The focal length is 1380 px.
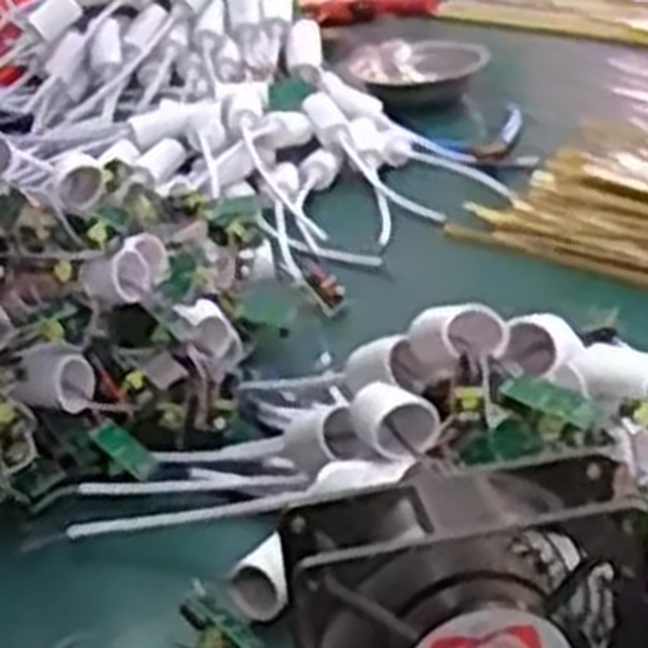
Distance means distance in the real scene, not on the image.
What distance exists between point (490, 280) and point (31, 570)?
14.81 inches

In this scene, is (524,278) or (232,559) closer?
(232,559)

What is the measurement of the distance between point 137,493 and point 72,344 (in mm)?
88

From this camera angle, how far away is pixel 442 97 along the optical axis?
1.290 metres

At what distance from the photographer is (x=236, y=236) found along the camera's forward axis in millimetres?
852

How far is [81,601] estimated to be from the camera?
645 millimetres

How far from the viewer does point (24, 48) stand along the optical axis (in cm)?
121.8

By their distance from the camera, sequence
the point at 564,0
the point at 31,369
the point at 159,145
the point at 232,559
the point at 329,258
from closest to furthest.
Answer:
the point at 232,559 < the point at 31,369 < the point at 329,258 < the point at 159,145 < the point at 564,0

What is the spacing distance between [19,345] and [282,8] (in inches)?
24.51

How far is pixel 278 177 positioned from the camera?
111.6cm

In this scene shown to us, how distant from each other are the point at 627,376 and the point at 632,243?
242 mm

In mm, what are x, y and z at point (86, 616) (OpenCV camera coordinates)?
(-108, 132, 635)

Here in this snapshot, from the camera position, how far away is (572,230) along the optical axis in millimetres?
943

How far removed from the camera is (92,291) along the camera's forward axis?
749 mm

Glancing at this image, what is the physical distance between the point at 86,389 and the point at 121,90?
0.518 metres

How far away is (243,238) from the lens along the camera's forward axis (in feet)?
2.819

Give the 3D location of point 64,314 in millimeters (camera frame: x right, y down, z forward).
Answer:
(-138, -5, 731)

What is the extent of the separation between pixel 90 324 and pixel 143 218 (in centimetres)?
10.9

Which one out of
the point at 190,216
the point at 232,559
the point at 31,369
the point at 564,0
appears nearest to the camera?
the point at 232,559

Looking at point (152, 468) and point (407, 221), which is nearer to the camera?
point (152, 468)

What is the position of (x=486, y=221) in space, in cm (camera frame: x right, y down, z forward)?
(11.7, -7.5, 100.4)

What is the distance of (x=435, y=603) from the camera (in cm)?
47.4

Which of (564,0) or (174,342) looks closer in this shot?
(174,342)
